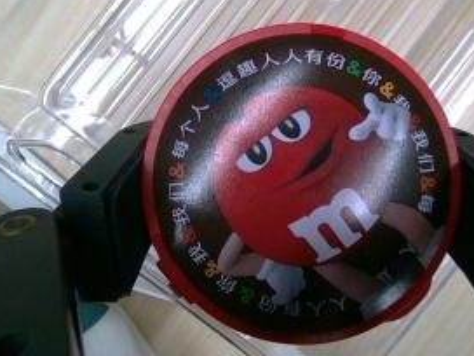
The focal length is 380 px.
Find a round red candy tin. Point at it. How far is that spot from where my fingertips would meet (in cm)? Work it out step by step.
Where the fingertips would meet: at (300, 153), depth ≈ 11.2 cm
Round red candy tin: at (300, 159), depth ≈ 6.7 cm
Ahead = object depth - fingertip depth = 6.7 - 11.2 = -4.5 cm
Right of the fingertips ≈ -0.4 cm
Down from the fingertips ≈ 0.0 cm
Straight-line distance = √(ahead² + right² + down²) = √((-4.5)² + (-0.4)² + 0.0²) = 4.5 cm
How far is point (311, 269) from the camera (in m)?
0.068
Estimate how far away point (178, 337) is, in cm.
18.0
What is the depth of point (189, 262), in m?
0.068
